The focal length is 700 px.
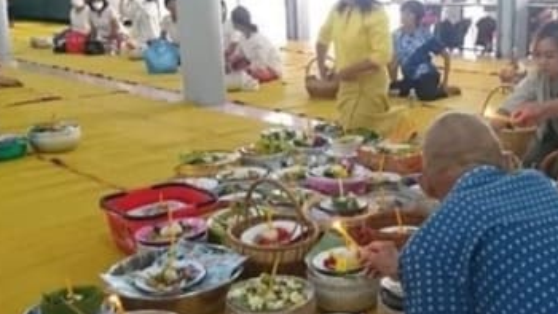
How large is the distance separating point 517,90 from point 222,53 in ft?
11.2

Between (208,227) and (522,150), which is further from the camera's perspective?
(522,150)

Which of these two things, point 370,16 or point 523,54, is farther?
point 523,54

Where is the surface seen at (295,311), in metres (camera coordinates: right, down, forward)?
(0.05, 0.46, 2.10)

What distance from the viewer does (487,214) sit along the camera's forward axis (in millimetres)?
1111

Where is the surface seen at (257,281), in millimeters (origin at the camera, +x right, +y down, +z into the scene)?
(-63, 394, 2261)

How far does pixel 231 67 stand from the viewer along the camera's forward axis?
7.31m

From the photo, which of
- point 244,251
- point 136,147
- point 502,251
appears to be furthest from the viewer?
point 136,147

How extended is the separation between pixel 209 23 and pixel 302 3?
5.53 meters

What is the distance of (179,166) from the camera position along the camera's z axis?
377cm

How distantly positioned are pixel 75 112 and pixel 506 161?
212 inches

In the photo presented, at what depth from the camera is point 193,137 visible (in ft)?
16.7

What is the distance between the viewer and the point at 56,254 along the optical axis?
10.2 ft

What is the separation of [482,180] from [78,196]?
119 inches

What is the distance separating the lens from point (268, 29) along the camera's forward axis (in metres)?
13.3

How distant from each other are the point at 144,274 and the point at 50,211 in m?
1.47

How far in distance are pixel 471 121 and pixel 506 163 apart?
112 mm

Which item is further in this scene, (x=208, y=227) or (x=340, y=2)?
(x=340, y=2)

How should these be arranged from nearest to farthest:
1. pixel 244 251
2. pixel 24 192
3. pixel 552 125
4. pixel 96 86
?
pixel 244 251, pixel 552 125, pixel 24 192, pixel 96 86

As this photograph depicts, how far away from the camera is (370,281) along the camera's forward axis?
2.26m

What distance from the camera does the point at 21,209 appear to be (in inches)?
146

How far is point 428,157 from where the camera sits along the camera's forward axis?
132cm

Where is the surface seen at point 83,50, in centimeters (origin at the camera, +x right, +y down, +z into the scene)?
(-273, -153, 1037)
